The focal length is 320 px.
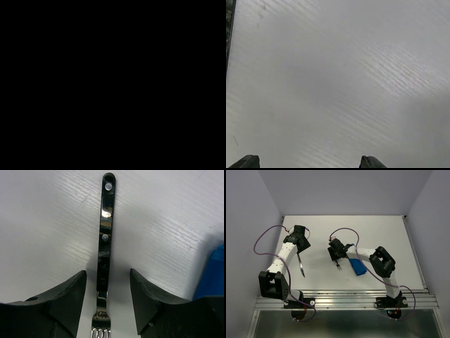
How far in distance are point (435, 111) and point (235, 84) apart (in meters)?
0.178

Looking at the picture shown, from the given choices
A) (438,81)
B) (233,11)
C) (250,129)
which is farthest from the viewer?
(438,81)

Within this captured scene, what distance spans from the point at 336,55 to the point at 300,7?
4.8 centimetres

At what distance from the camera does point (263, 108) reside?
269mm

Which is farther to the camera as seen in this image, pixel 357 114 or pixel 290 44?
pixel 357 114

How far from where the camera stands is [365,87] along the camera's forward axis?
28.2 centimetres

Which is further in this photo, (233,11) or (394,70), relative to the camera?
(394,70)

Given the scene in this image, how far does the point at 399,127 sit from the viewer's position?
294 millimetres

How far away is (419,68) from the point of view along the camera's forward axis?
288mm

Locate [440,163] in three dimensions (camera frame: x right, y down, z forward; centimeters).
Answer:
(9.9, 7.6, 30.8)

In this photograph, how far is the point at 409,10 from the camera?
0.278m

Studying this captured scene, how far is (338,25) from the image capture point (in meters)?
0.269

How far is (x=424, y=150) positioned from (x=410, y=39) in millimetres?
104

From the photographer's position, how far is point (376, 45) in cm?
27.8

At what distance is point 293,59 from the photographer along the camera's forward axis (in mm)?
267

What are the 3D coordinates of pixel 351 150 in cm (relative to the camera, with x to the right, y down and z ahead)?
(1.2, 6.0, 28.9)

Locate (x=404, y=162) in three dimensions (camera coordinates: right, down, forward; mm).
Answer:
(62, 74, 301)

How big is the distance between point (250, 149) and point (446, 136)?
180 mm

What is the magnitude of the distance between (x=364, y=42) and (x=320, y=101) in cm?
6.1

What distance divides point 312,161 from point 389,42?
123mm

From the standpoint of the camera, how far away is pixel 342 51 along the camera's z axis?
0.273 m

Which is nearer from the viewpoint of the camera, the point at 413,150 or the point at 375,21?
the point at 375,21

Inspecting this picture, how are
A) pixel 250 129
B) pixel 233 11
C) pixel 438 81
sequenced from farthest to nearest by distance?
pixel 438 81, pixel 250 129, pixel 233 11
